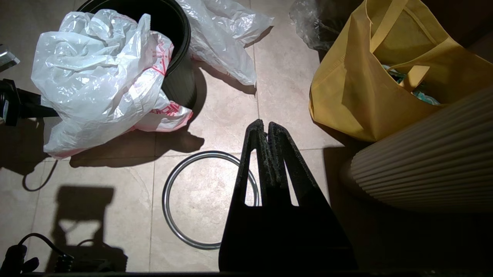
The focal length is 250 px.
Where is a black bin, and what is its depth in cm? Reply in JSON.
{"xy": [170, 23], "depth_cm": 55.9}
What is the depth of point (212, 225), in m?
0.649
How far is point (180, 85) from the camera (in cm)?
56.9
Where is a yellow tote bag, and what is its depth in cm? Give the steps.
Pixel: (393, 35)
Endpoints: (347, 133), (441, 27)
Span in the image = sqrt((441 - 347)**2 + (133 - 27)**2) = 142 px
Actual span ~ 30.1 cm
Depth = focal length * actual span / span in the image = 250 * 30.1 / 142 = 53.0 cm
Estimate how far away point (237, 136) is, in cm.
72.5
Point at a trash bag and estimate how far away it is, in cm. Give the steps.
Pixel: (101, 59)
Endpoints: (41, 91), (170, 59)
Span in the image = sqrt((170 - 41)**2 + (91 - 59)**2) = 133 px
Actual span ~ 22.3 cm
Depth = focal length * actual span / span in the image = 250 * 22.3 / 133 = 41.9 cm
